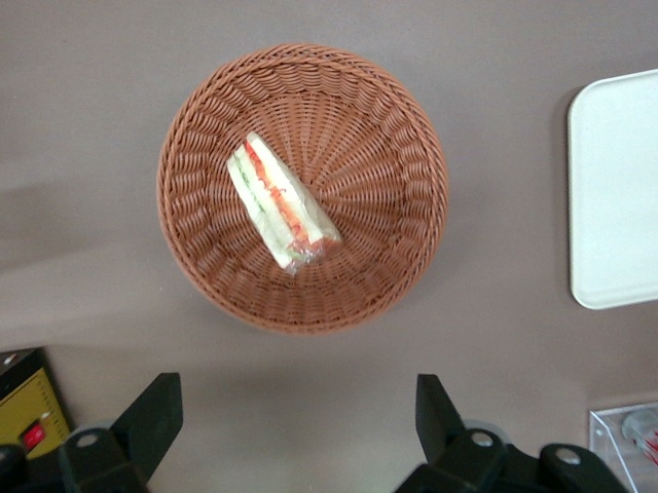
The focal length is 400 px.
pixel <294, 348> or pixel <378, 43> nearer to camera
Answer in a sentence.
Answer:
Between pixel <294, 348> and pixel <378, 43>, the one that comes first in depth is pixel <378, 43>.
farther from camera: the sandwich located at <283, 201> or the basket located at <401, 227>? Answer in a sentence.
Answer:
In this photo, of the sandwich located at <283, 201> and the basket located at <401, 227>, the more distant one is the basket.
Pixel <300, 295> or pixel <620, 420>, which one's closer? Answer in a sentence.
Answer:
Comparing pixel <620, 420> with pixel <300, 295>, the nearer to the camera is pixel <300, 295>.
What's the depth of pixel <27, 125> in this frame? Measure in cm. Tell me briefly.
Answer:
The distance between the lens and pixel <27, 125> is 42.9 cm.
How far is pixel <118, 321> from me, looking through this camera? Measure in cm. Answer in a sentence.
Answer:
In this image, the depth of pixel <118, 321> is roughly 49.6 cm.
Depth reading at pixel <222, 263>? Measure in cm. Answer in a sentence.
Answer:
Relative to the camera, pixel <222, 263> sits at a depth of 45.2 cm.
